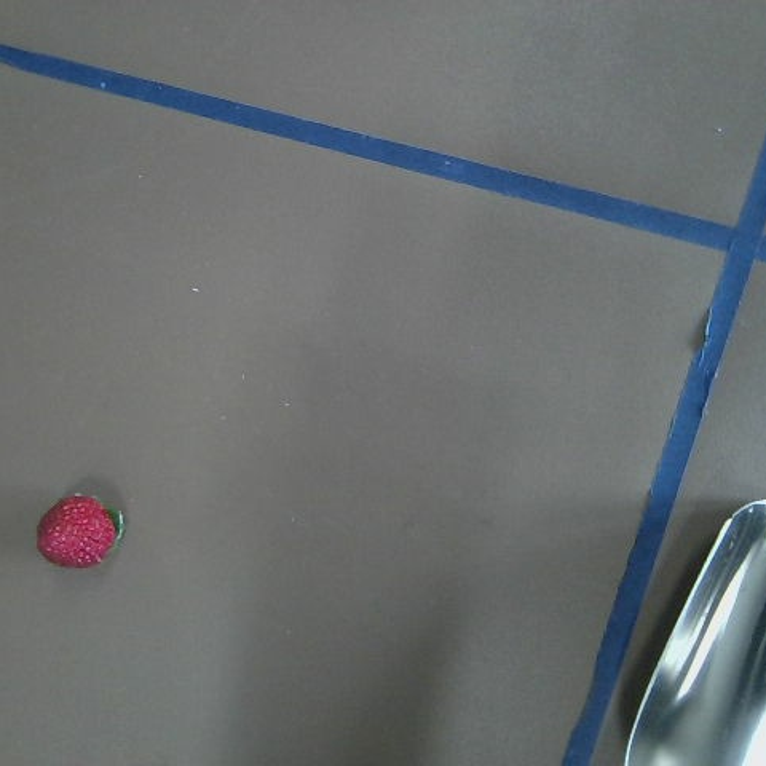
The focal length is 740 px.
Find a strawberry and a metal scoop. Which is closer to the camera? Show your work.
Strawberry: at (80, 530), depth ≈ 31.1 cm
Metal scoop: at (742, 693), depth ≈ 26.9 cm
Comparison: 26.9 < 31.1
Closer to the camera: metal scoop
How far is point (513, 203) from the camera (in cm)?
30.8
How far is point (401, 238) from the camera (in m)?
0.316
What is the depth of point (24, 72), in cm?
35.0
